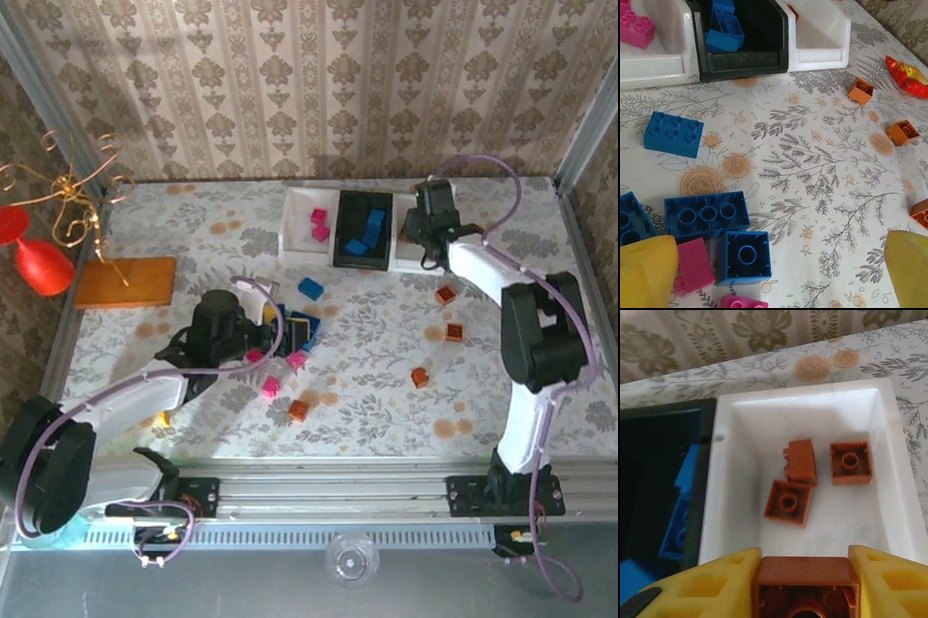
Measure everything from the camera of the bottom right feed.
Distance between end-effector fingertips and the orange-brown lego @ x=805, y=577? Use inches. Distance is 0.7 in.
